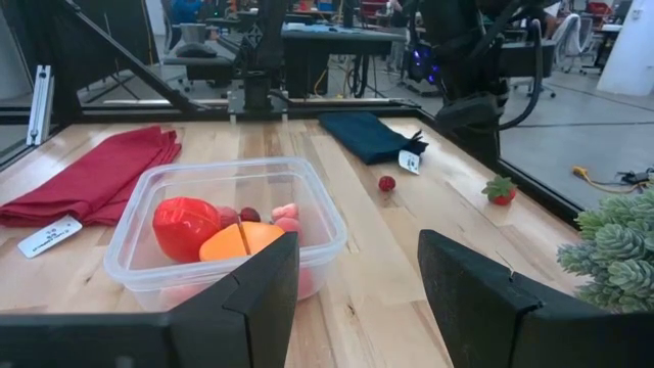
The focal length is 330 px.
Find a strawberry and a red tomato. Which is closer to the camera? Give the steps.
Strawberry: pixel (501, 190), depth ~ 44.1 cm
Red tomato: pixel (187, 218), depth ~ 29.0 cm
Depths: 29.0 < 44.1
Closer to the camera: red tomato
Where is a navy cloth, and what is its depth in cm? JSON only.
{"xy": [358, 129], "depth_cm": 63.6}
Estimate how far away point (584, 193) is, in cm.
221.3
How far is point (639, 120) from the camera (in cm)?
375.1
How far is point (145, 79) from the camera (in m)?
0.635
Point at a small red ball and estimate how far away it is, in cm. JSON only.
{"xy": [386, 182], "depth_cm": 45.5}
